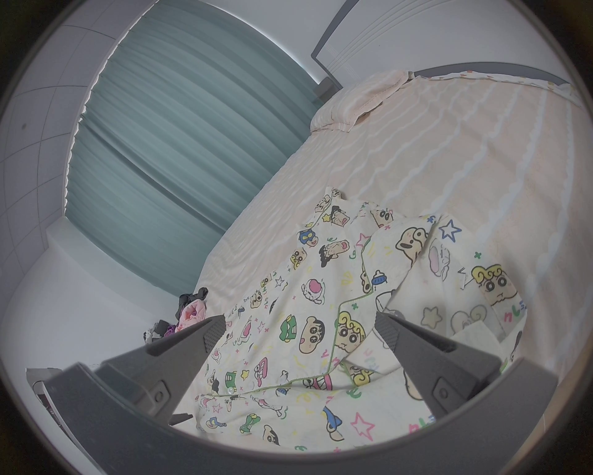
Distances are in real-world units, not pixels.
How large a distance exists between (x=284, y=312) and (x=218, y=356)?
0.835 feet

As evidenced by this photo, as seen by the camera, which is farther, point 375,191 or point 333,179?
point 333,179

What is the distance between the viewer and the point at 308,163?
0.696 meters

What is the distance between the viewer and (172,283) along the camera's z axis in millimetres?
1926

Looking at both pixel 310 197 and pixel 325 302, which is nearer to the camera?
pixel 325 302

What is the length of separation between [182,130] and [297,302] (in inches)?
68.13

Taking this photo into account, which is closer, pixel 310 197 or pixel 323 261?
pixel 323 261

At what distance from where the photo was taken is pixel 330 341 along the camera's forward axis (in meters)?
0.185

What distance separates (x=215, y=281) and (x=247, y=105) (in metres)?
1.435

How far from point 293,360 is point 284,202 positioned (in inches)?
20.57

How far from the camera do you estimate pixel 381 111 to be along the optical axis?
441 millimetres

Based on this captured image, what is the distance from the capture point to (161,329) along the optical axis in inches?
62.12

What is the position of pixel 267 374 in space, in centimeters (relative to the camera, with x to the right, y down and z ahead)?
(-4.7, 22.1, 20.8)

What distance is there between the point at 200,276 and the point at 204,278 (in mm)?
257

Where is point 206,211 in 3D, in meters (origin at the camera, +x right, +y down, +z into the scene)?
(-0.952, -0.285, 1.548)

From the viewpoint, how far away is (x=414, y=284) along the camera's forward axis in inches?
5.96

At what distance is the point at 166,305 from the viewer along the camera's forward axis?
6.108 feet

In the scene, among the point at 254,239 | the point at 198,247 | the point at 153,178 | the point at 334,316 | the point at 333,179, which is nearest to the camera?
the point at 334,316

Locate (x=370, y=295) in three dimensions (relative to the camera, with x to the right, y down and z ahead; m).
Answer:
(0.090, 0.070, 0.177)

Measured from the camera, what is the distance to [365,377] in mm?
124

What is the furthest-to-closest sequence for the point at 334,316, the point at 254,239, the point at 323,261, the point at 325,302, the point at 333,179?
the point at 254,239, the point at 333,179, the point at 323,261, the point at 325,302, the point at 334,316

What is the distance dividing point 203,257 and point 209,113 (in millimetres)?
1577

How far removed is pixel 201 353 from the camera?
6.2cm
